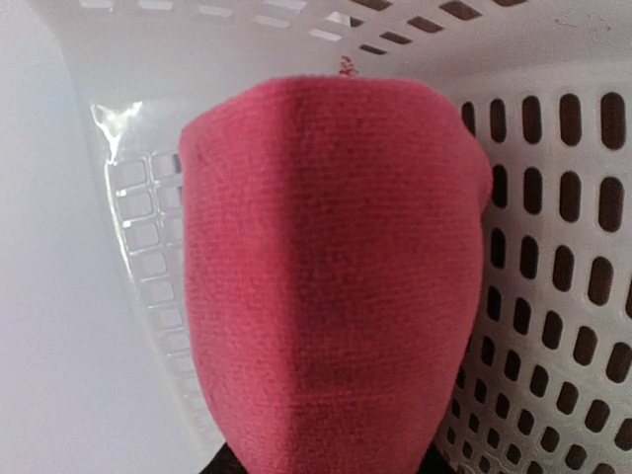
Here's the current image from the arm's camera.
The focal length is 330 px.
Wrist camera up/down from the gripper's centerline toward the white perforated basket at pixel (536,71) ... Up
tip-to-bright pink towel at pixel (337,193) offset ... Right 0 cm, then up 7 cm, then back 2 cm
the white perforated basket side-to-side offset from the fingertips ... Right 4 cm
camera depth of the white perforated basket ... 5 cm
